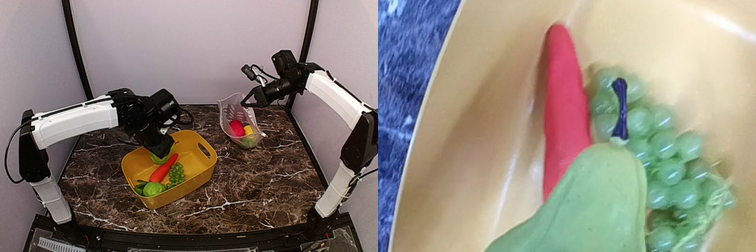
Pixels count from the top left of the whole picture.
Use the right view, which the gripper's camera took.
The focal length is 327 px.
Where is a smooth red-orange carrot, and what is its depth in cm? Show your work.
Pixel: (563, 117)
Endpoints: (545, 113), (588, 113)
Size in pixels = 588 - 545 = 43 px
True size ≈ 2.9 cm
Depth = focal length · true size / size in pixels = 327 · 2.9 / 43 = 22.1 cm
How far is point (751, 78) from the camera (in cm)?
21.5
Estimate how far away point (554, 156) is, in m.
0.215
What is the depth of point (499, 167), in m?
0.242
